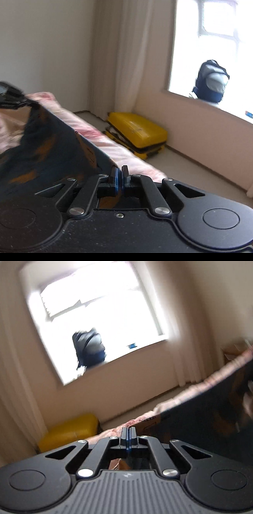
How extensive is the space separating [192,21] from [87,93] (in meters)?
2.085

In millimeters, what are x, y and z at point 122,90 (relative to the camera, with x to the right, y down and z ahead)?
(-56, -481, 1896)

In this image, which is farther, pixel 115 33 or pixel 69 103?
pixel 69 103

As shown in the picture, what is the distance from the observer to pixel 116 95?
2033 millimetres

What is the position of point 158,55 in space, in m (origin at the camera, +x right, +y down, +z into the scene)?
(0.385, -0.839, 1.538)

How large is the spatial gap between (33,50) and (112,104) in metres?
1.487

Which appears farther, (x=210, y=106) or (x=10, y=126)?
(x=210, y=106)

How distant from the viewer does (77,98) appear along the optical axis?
2.408 m

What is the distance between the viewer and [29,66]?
5.376 feet

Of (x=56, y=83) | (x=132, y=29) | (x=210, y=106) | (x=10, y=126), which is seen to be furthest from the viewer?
(x=56, y=83)

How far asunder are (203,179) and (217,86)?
38.11 inches

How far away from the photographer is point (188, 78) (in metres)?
1.688

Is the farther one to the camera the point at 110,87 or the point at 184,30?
the point at 110,87

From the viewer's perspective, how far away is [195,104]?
138.2 cm

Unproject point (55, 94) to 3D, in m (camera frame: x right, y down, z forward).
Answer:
(-1.147, -0.535, 2.113)

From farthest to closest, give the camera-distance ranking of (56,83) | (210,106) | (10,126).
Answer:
(56,83) → (210,106) → (10,126)

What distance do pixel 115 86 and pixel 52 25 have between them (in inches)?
55.44

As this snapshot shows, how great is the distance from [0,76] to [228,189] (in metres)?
3.138

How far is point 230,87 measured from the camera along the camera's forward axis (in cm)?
148.9

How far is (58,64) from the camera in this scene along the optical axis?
6.365 feet

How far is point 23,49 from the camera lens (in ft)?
4.779

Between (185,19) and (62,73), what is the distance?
1.963 meters

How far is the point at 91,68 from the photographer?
2.316 metres
